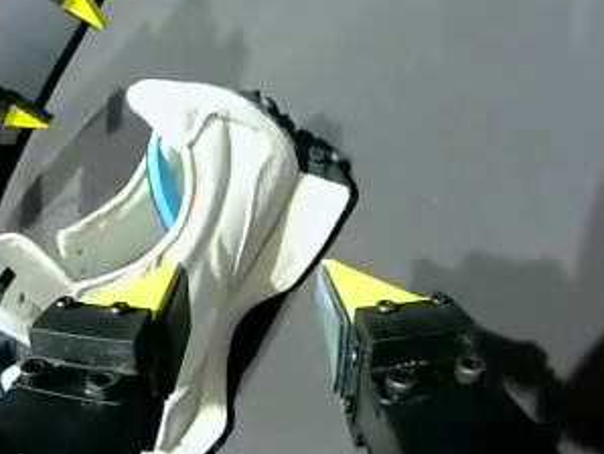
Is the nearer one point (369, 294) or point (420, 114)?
point (369, 294)

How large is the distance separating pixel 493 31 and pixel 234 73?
237 millimetres

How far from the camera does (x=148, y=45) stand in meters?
0.525

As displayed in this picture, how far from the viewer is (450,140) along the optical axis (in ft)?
0.717

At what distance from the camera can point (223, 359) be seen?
25.8 cm

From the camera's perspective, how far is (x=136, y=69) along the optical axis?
0.520 metres

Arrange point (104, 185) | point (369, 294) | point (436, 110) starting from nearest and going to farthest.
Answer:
1. point (369, 294)
2. point (436, 110)
3. point (104, 185)

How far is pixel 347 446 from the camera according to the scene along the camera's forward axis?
209 mm

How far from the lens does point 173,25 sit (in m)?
0.491

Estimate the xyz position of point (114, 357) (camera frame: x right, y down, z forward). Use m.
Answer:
(-0.037, 0.029, 0.082)

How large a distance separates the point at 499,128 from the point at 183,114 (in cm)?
15.8

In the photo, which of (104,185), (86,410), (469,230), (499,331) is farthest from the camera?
(104,185)

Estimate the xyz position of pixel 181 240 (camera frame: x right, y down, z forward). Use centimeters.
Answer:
(-5.5, 0.7, 19.6)

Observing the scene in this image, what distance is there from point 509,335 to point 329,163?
0.136 meters

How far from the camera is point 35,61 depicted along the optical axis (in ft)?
6.917

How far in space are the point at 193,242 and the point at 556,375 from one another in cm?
17.6

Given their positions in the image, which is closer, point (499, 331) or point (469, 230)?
point (499, 331)

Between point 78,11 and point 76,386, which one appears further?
point 78,11

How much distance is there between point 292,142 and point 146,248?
0.369 ft

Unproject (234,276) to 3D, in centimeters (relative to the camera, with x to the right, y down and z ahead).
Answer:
(-3.4, 2.7, 22.2)

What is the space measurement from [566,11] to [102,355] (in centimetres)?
25.2

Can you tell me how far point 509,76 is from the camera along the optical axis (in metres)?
0.201

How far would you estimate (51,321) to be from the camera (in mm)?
85
